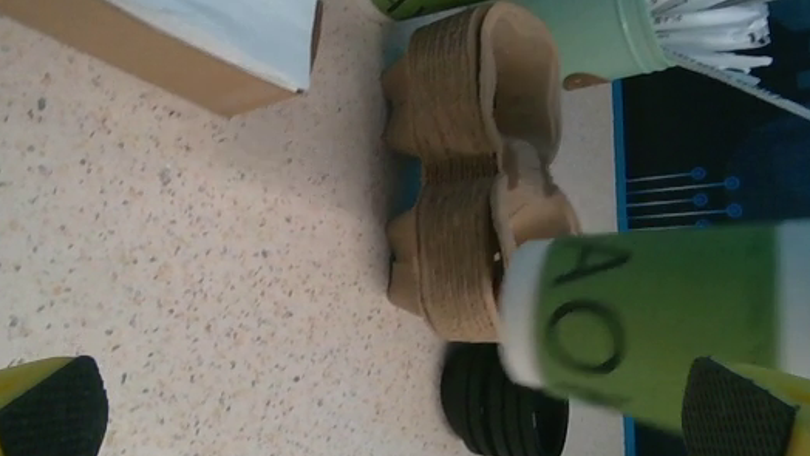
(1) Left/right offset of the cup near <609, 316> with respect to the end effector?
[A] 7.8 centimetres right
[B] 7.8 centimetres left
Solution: A
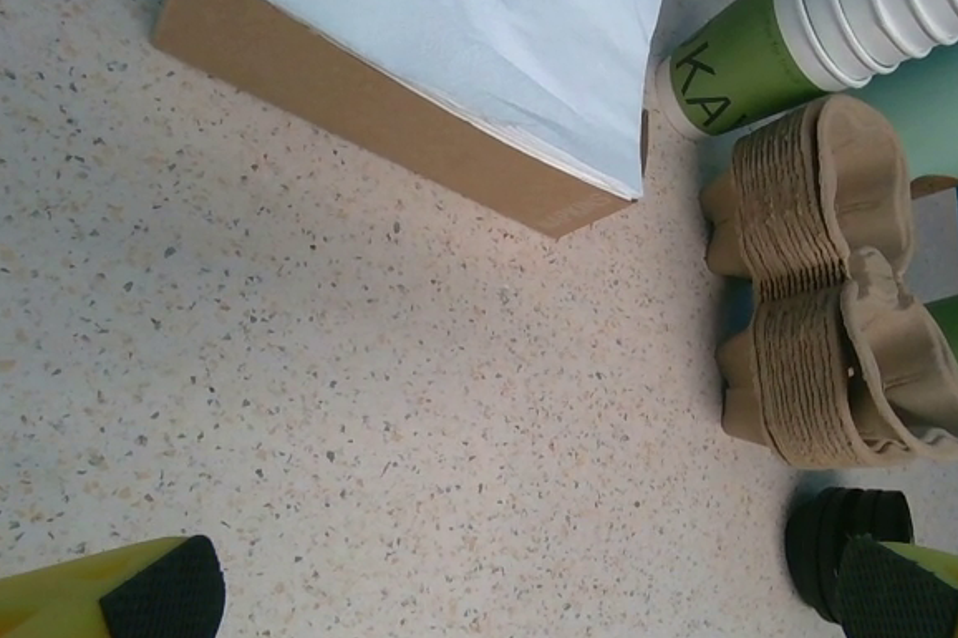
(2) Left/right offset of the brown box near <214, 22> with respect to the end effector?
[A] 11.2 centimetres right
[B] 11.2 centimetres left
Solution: B
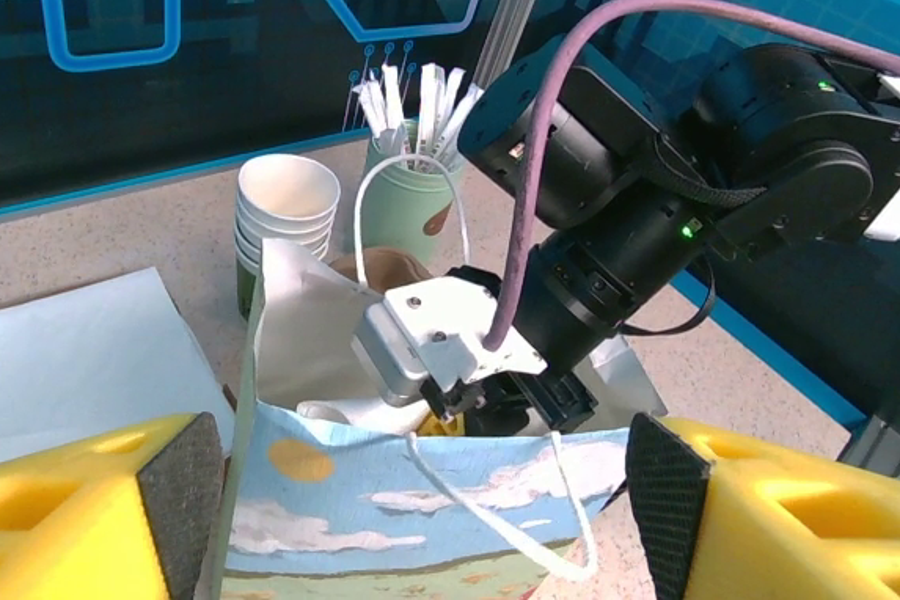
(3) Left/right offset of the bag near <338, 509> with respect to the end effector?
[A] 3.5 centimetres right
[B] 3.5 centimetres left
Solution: B
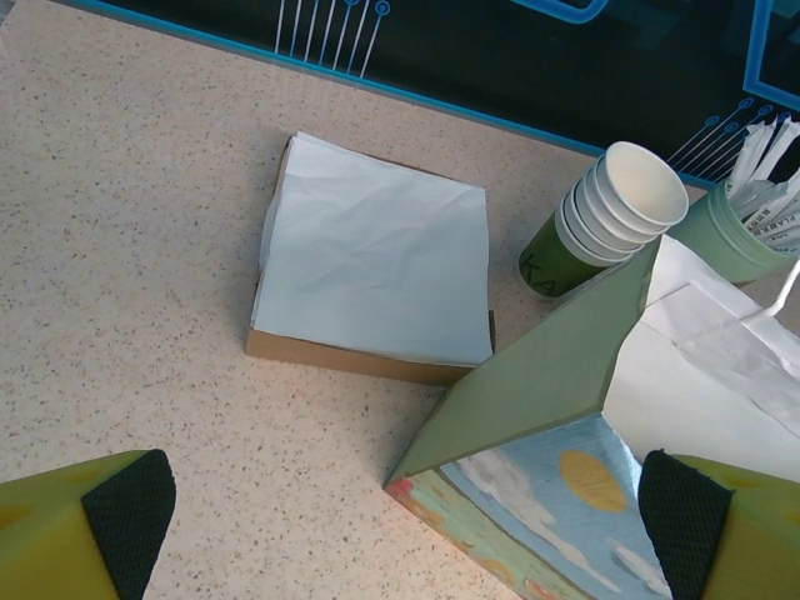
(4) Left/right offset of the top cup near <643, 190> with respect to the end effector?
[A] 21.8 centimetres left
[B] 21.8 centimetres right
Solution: B
